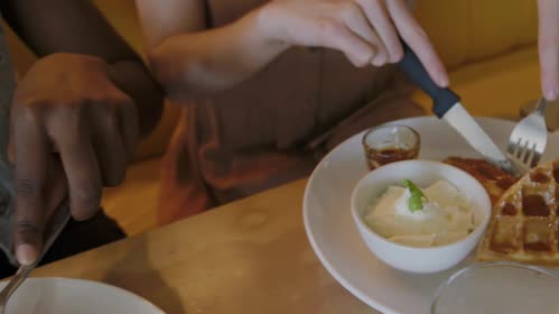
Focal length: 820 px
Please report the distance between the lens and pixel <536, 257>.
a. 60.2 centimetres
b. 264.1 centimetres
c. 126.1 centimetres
a.
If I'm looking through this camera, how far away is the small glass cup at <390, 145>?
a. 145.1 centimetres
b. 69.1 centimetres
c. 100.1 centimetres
b.
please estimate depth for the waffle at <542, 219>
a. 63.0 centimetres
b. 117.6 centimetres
a.
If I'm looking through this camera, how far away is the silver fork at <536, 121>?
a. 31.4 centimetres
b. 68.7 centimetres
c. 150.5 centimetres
b.
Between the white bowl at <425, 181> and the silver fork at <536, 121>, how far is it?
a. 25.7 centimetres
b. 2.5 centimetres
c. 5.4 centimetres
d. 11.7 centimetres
d.
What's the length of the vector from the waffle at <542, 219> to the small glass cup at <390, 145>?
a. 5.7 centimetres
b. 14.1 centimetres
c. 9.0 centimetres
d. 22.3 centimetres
b.
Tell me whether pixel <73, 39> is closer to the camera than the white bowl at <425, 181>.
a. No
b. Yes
a.
